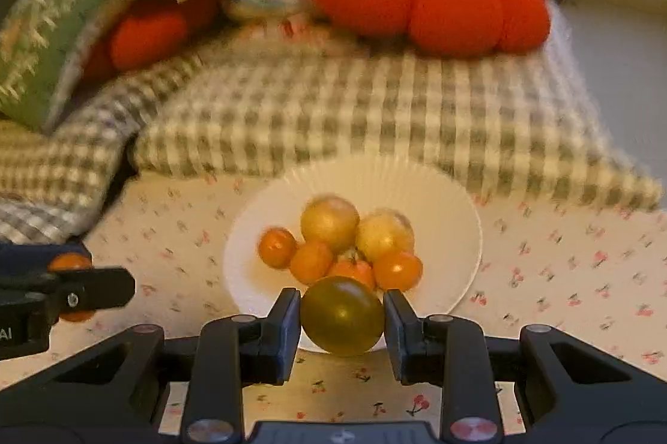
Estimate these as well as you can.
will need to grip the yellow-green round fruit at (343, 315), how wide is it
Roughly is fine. I'd say 28mm.
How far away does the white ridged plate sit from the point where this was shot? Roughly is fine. It's about 386mm away.
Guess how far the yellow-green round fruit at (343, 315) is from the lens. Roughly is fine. Close to 137mm.
